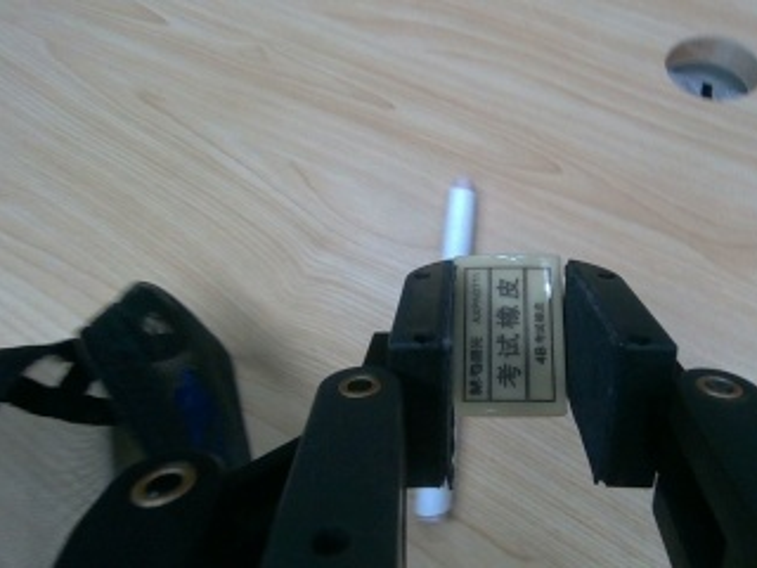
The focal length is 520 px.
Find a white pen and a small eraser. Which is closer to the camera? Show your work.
White pen: at (436, 510), depth ≈ 17.4 cm
Small eraser: at (509, 377), depth ≈ 9.5 cm
Depths: 9.5 < 17.4
Answer: small eraser
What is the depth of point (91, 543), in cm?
4.9
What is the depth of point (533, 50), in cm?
29.3
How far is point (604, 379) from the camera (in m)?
0.077
